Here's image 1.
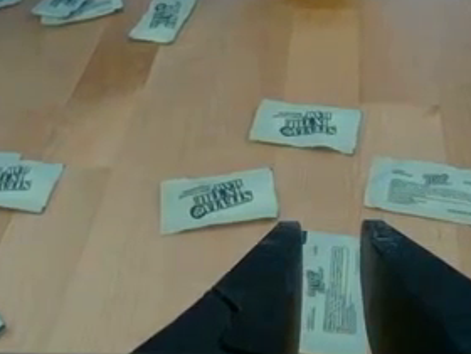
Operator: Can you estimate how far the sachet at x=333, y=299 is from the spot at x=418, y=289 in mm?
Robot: 184
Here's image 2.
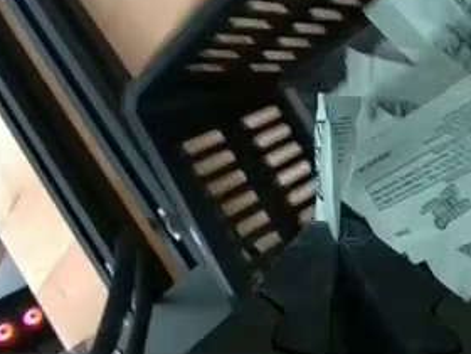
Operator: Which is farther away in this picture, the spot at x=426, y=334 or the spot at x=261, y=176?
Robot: spot at x=261, y=176
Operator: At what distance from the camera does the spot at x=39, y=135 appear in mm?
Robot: 270
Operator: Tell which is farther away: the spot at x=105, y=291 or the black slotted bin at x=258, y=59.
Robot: spot at x=105, y=291
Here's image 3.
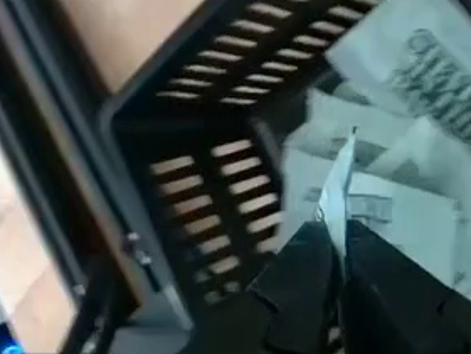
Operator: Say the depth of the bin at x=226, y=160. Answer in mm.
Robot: 185
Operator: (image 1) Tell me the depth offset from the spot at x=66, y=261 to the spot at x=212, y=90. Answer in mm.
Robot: 72
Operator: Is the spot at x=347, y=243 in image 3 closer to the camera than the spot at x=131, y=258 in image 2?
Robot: Yes.
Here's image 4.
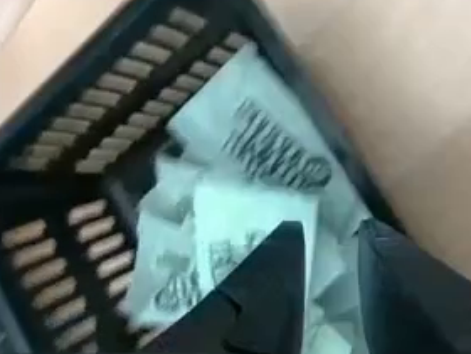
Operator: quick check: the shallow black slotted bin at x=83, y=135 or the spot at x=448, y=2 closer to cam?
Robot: spot at x=448, y=2
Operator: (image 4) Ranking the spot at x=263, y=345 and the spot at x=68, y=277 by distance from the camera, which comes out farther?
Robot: spot at x=68, y=277
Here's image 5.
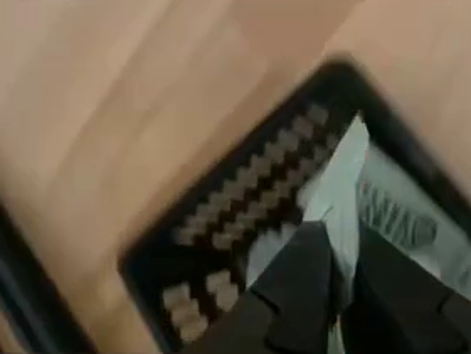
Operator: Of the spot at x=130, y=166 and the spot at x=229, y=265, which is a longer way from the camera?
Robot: spot at x=130, y=166
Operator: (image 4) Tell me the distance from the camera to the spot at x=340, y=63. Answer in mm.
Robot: 162
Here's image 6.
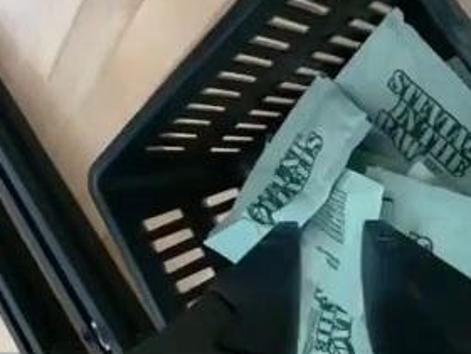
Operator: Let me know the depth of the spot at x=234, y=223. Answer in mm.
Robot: 155
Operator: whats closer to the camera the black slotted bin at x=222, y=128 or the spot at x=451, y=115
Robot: spot at x=451, y=115
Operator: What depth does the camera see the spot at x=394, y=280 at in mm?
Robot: 81
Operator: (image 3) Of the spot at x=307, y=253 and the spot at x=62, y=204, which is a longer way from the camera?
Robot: spot at x=62, y=204
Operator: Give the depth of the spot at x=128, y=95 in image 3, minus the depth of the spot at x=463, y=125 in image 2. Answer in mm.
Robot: 30
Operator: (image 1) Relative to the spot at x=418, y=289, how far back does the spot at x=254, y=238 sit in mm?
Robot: 205
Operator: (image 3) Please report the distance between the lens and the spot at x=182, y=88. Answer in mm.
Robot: 159
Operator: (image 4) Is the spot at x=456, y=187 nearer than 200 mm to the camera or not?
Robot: Yes.
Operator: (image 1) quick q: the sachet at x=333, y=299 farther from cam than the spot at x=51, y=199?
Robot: No.
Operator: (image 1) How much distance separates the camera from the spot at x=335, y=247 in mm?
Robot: 270
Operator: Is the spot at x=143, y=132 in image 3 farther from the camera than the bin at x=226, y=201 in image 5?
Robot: No.
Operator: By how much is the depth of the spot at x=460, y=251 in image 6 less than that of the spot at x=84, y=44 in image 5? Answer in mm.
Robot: 173
